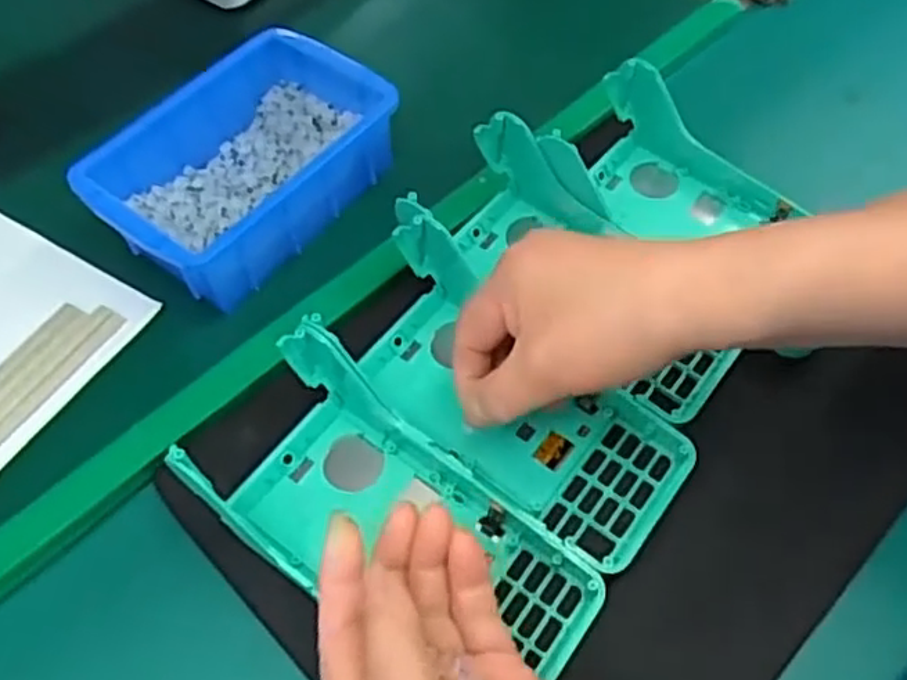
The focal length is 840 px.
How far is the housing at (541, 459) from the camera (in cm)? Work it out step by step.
Edges: (394, 232), (682, 486)
Physical span ≈ 17.5 cm
Span in pixels = √((682 − 394)² + (486 − 232)²) = 384 px
Depth = focal length × physical span ÷ span in pixels = 840 × 17.5 ÷ 384 = 38.3 cm
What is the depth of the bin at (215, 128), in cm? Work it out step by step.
Edges: (133, 251), (353, 58)
Physical span ≈ 15.5 cm
Span in pixels = √((353 − 133)² + (251 − 58)²) = 293 px
Depth = focal length × physical span ÷ span in pixels = 840 × 15.5 ÷ 293 = 44.4 cm
